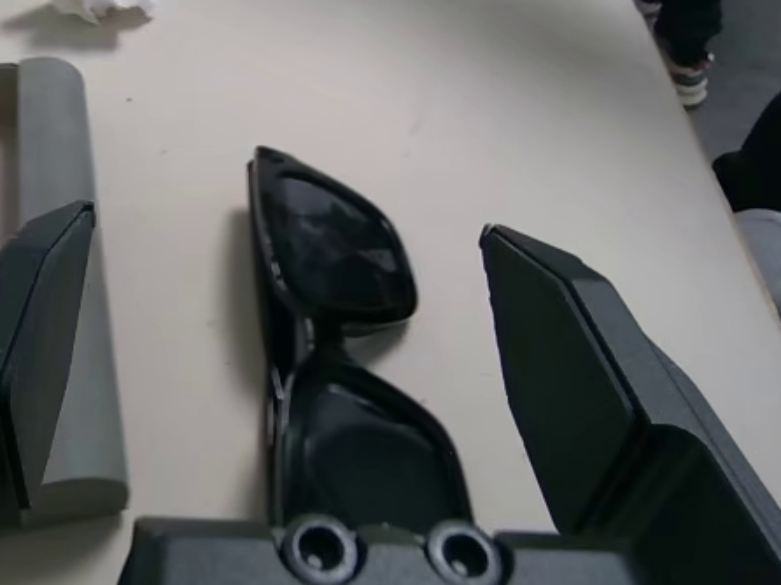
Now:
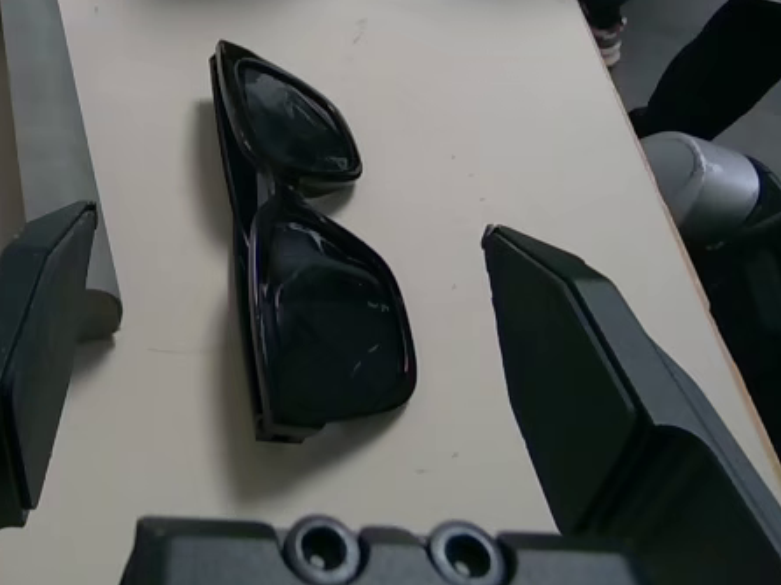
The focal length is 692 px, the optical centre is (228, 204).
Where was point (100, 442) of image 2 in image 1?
out of view
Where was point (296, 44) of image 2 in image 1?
[346, 139]
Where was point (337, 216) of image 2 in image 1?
[384, 365]
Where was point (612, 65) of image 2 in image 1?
[695, 105]
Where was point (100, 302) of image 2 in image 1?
[105, 488]
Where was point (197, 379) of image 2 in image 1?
hidden
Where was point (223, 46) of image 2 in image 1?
[260, 153]
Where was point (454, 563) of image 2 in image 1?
on the gripper
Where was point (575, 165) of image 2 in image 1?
[673, 292]
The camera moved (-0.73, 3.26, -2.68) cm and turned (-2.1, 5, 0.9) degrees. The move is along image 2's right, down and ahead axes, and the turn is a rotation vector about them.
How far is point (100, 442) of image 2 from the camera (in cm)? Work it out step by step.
In image 1: out of view, so can't triangulate
Depth ~ 17.5 cm
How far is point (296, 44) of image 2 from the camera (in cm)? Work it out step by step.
In image 1: (346, 139)
Lens distortion: small
With the camera's turn undone = (346, 139) rotated by (2.1, -5, -0.9) degrees = (284, 113)
Parallax in y = 113 - 44 = 69 px
Pixels from centre = 113 - 204 = -91 px
Depth = (focal length * move down - pixels from centre * move ahead) / parallax = (692 * 3.26 - (-91) * (-2.68)) / 69 = (2255.92 - 243.88) / 69 = 2012.04 / 69 = 29.2 cm
